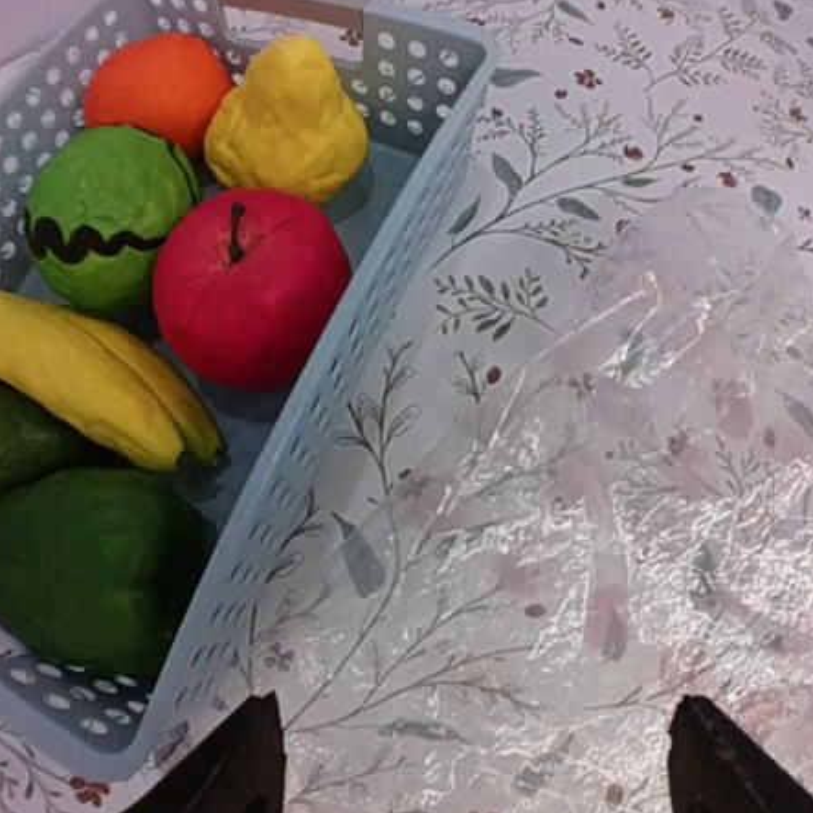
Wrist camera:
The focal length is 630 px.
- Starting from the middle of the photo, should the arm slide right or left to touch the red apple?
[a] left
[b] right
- [a] left
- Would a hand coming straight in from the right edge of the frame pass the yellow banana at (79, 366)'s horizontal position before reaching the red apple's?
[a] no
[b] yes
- [a] no
